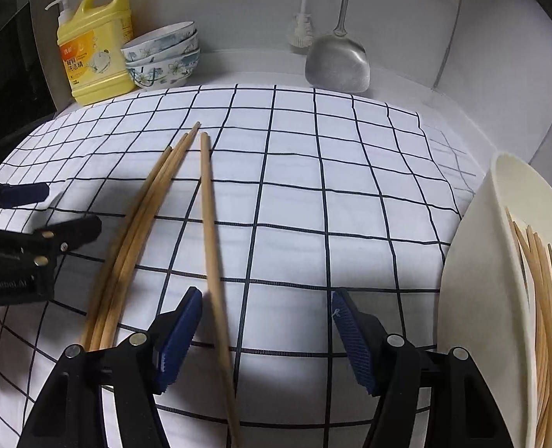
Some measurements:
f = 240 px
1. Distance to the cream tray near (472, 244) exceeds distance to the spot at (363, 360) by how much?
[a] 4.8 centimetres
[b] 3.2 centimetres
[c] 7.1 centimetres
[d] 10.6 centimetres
b
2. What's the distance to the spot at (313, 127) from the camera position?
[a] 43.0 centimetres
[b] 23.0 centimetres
b
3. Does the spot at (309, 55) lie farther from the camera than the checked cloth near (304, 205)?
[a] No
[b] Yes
b
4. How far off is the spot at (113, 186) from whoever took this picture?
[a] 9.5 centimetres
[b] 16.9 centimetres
b
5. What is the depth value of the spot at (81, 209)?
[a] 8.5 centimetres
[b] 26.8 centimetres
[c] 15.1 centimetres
c
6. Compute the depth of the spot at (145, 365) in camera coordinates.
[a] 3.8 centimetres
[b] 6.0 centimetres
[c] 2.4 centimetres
b
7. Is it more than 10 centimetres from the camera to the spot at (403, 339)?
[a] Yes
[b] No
b
